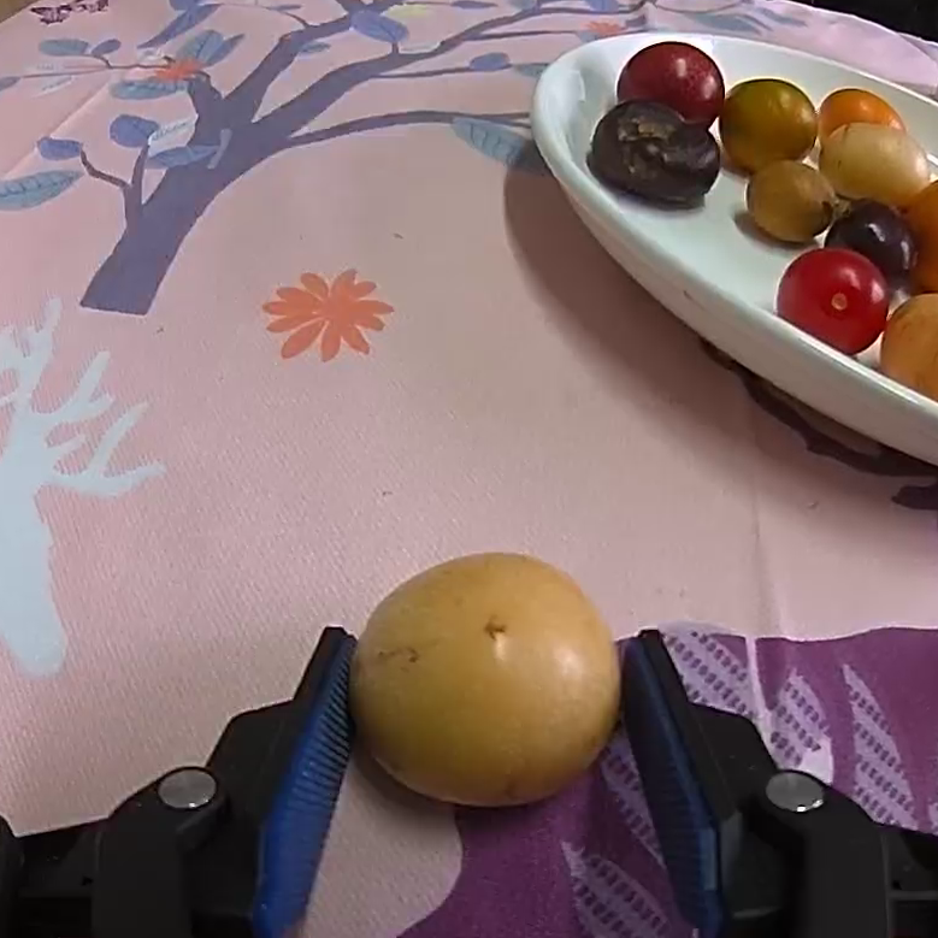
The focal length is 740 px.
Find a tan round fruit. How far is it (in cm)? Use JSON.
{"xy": [487, 662], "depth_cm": 9.7}
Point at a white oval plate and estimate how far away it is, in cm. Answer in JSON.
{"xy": [686, 271], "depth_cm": 14.9}
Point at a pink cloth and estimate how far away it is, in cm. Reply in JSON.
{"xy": [205, 308], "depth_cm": 18.2}
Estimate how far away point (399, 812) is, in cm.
11.1
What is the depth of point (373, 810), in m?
0.111
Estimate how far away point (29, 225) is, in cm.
20.3
